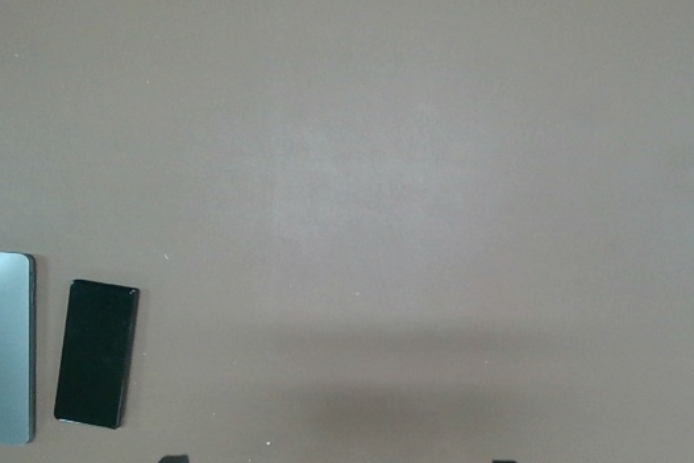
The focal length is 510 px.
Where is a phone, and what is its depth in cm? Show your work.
Location: (94, 375)
Opposite edges: (87, 422), (105, 283)
Span in pixels = sqrt((105 - 87)^2 + (422 - 283)^2) = 140 px
Actual span: about 15.4 cm
Depth = focal length * actual span / span in pixels = 510 * 15.4 / 140 = 56.1 cm
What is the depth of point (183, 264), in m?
0.553
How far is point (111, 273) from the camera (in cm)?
55.3
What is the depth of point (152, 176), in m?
0.544
